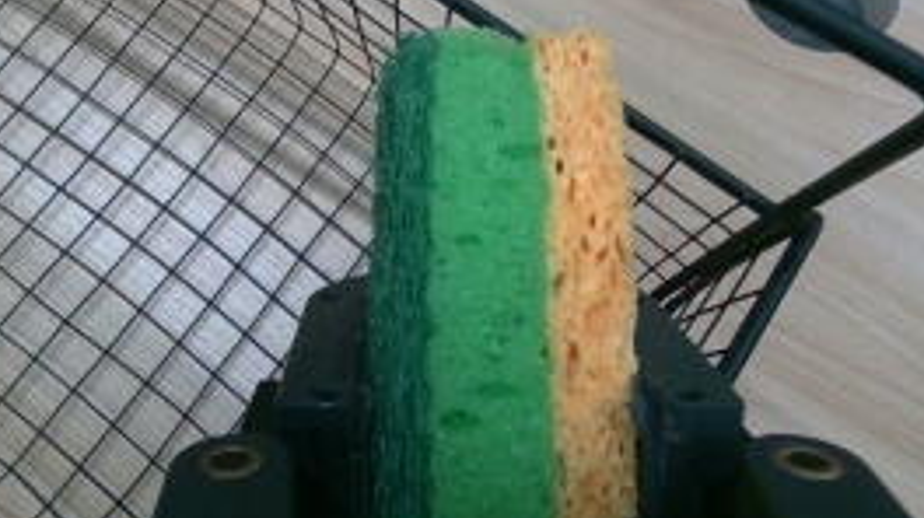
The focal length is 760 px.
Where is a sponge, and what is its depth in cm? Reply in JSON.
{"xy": [495, 379], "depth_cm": 7.4}
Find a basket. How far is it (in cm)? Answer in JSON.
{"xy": [19, 274], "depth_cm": 19.9}
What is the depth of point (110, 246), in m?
0.20
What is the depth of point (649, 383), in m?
0.08
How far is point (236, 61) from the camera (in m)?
0.22
